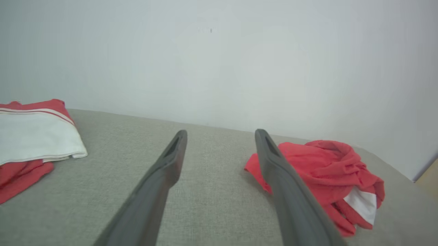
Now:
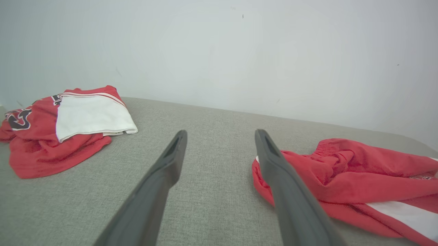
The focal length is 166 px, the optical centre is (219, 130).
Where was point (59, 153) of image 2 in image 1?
out of view
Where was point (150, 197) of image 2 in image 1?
on the gripper
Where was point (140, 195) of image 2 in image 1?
on the gripper
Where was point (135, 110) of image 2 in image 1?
[87, 128]
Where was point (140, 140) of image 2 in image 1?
[89, 166]
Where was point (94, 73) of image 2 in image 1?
[41, 80]
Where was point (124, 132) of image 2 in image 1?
[70, 156]
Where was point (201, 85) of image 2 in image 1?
[167, 97]
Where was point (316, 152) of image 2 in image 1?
hidden
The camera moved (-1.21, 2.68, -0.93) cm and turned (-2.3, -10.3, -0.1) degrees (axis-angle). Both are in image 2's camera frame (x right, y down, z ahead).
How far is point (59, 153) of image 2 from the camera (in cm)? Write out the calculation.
In image 1: out of view, so can't triangulate
Depth: about 23.1 cm
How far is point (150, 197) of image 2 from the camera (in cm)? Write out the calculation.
In image 1: it moves with the camera, so can't triangulate
Depth: about 6.5 cm
